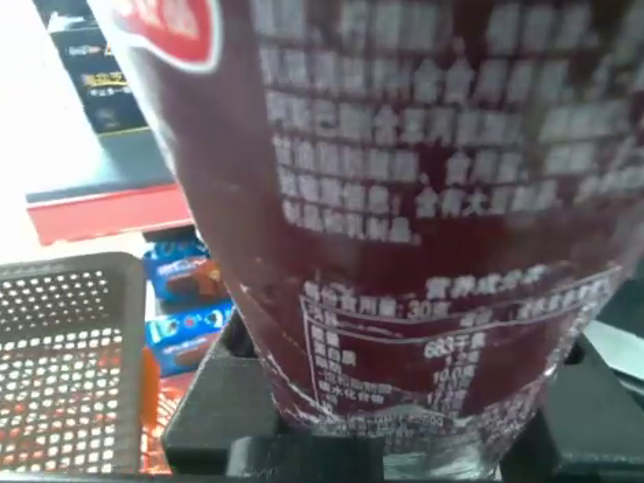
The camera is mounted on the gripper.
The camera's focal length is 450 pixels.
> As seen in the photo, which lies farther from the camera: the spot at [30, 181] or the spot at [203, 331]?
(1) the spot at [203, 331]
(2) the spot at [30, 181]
1
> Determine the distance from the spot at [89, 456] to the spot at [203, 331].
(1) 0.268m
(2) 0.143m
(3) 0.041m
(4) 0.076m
1
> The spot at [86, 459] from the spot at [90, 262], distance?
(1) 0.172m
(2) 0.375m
1
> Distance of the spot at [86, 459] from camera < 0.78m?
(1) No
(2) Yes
2
